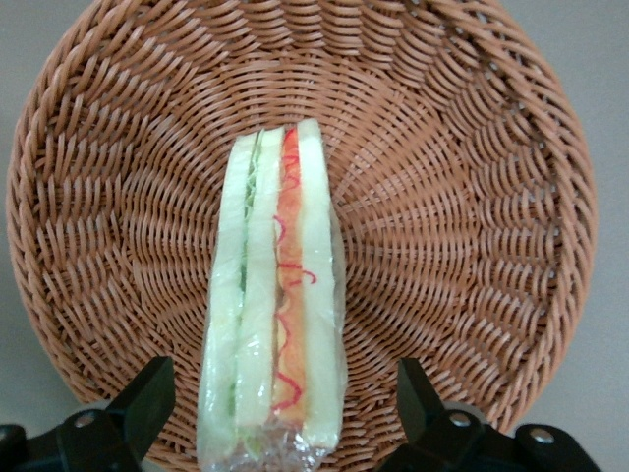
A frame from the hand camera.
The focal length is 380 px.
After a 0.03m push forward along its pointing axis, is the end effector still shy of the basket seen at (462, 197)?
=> Yes
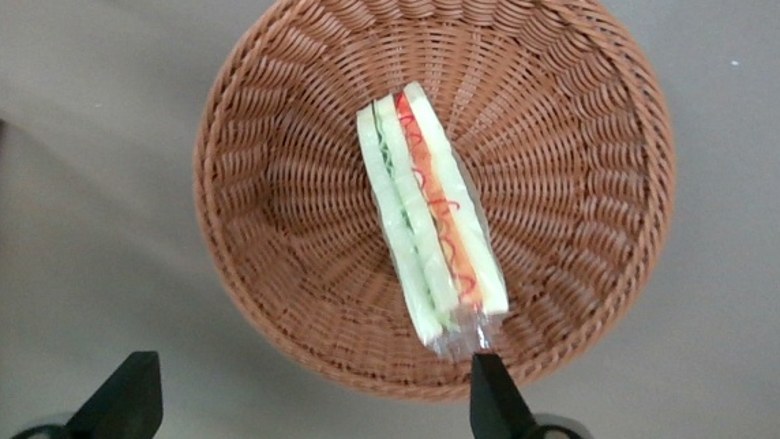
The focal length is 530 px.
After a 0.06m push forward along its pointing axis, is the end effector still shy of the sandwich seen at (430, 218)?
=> Yes
